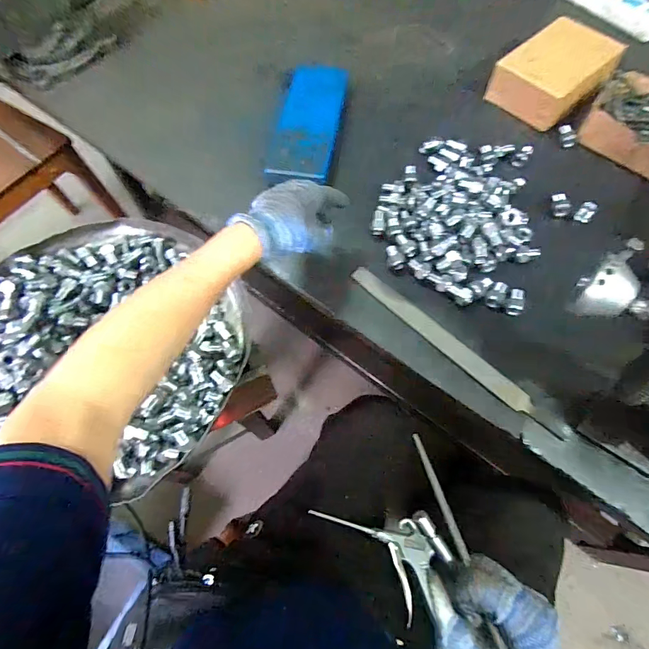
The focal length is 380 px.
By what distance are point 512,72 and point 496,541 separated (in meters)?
0.682

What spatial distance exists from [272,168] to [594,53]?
0.505 meters

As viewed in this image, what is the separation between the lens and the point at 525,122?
0.613 m

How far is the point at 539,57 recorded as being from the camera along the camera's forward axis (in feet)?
1.926

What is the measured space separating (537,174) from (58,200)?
1.346m

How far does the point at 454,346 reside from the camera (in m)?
0.457

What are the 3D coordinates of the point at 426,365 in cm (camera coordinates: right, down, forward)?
(12.2, 4.9, 45.9)

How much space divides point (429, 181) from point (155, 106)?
0.532 metres

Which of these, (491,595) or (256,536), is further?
(256,536)

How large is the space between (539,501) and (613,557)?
20.18 inches

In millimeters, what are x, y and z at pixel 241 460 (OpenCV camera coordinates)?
(-211, 348, 979)

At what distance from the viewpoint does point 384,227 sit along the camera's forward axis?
52.0 centimetres

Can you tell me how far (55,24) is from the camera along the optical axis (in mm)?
639

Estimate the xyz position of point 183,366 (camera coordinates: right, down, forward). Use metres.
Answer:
(-0.172, 0.051, 0.467)

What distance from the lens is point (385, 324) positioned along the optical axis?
19.19 inches

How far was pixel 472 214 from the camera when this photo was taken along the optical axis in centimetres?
48.9

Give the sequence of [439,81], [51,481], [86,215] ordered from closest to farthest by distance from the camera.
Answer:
[51,481], [439,81], [86,215]

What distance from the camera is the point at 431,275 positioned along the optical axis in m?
0.482

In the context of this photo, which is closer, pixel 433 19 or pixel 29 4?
pixel 29 4

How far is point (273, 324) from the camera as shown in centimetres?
103.6

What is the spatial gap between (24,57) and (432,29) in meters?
0.718

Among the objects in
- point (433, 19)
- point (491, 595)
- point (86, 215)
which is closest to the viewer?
point (491, 595)

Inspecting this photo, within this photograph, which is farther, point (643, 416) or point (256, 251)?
point (643, 416)
